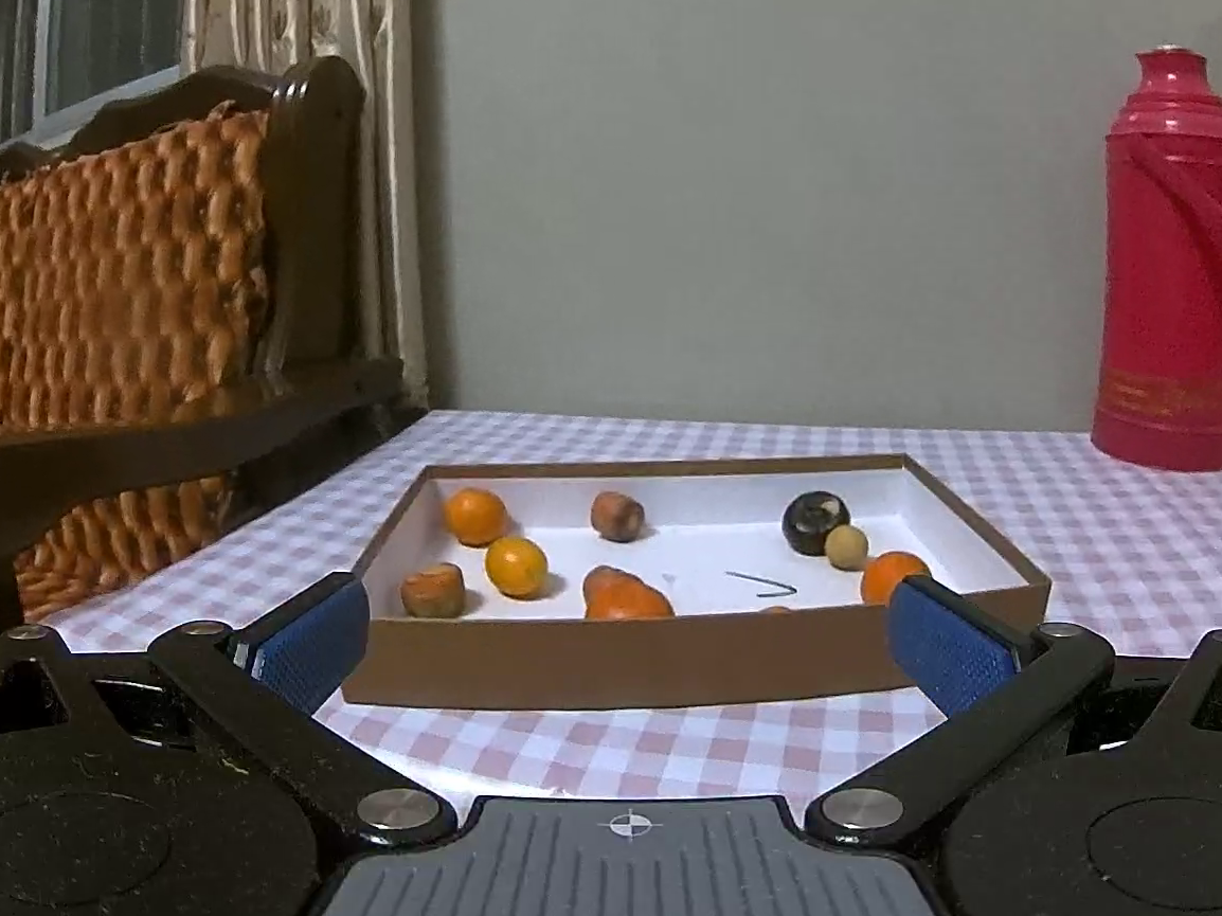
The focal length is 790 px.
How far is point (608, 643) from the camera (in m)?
0.313
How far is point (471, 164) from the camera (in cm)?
85.0
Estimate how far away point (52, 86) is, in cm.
115.6
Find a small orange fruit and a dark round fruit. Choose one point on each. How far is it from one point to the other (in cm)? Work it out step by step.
Small orange fruit: at (474, 516), depth ≈ 48.4 cm
Dark round fruit: at (816, 510), depth ≈ 47.2 cm
Gap across the image ≈ 21.1 cm
Depth gap = 48.4 - 47.2 = 1.2 cm
Distance = √(gap across the image² + depth gap²) = √(21.1² + 1.2²) = 21.1 cm
